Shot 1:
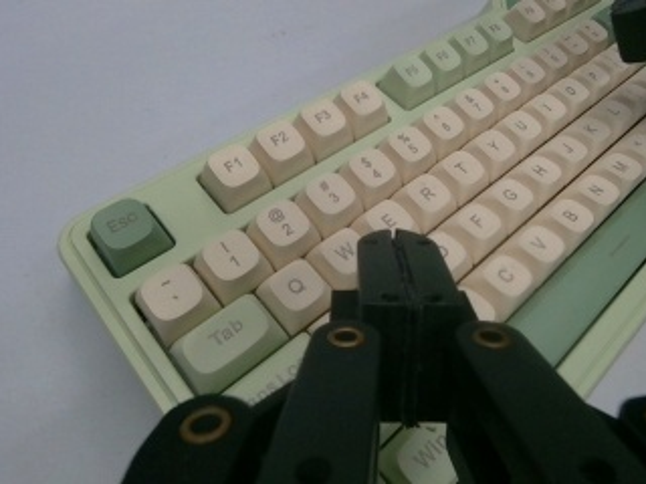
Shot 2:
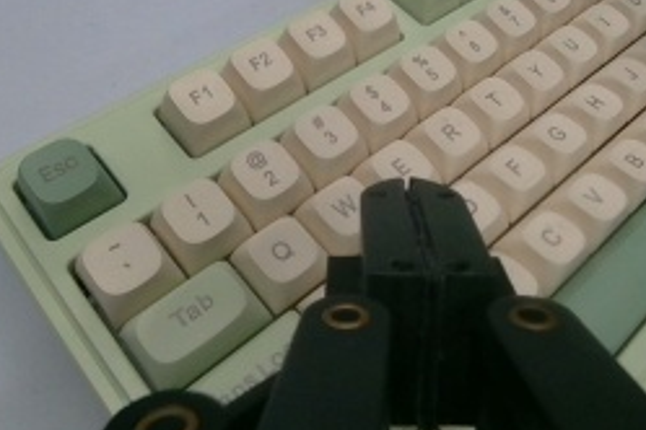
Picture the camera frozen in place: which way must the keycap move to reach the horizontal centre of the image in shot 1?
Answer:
right
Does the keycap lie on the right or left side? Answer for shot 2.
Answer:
left
